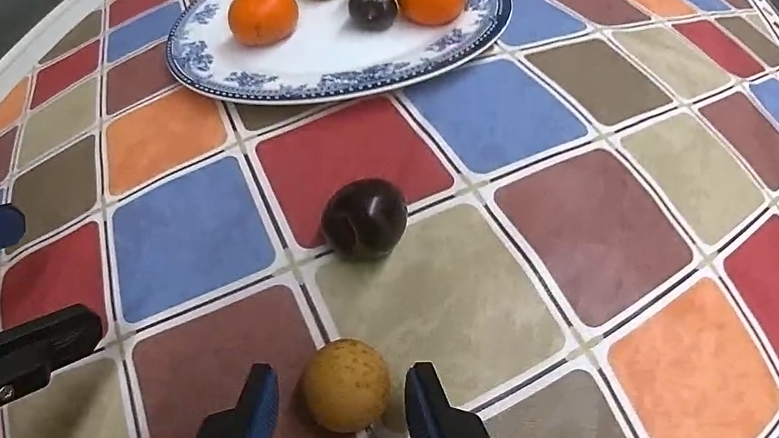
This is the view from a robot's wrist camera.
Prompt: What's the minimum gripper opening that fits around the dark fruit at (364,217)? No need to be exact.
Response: I'd say 3 cm.

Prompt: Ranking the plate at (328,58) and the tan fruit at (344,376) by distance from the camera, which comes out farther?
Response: That would be the plate.

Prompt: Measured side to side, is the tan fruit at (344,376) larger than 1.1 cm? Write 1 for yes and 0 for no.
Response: 1

